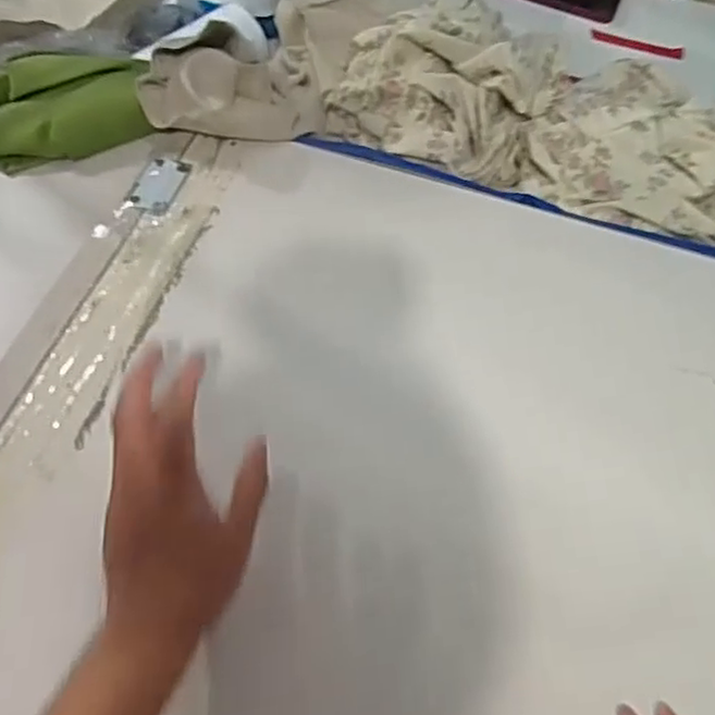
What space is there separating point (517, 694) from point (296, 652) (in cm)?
14.0

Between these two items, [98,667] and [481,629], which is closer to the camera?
[98,667]

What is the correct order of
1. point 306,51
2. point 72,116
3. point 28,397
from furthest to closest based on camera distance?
point 306,51 > point 72,116 > point 28,397

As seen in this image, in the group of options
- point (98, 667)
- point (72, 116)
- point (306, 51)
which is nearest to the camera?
point (98, 667)

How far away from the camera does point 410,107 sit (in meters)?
0.67

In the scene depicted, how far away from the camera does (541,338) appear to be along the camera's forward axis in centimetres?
57.9

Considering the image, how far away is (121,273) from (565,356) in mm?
367

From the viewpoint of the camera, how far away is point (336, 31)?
0.74 m

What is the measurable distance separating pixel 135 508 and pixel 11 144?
406 millimetres

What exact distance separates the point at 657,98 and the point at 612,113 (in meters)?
0.08

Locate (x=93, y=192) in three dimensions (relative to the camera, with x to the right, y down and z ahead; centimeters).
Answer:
(-22.8, -14.9, 65.4)

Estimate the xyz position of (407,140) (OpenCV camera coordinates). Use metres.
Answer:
(0.048, -0.210, 0.670)

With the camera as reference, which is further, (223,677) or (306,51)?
(306,51)

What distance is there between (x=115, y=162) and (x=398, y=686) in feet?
1.59

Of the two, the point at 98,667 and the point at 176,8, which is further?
the point at 176,8

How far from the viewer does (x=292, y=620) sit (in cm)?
49.6

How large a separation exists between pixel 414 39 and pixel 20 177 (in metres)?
0.37

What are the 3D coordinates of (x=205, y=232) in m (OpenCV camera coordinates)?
(-0.128, -0.110, 0.629)

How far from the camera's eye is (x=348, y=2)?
734 millimetres

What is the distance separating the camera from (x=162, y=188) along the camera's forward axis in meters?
0.65

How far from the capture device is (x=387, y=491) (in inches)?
20.34

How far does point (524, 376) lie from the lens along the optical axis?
57.6cm

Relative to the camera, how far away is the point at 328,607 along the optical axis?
1.628ft
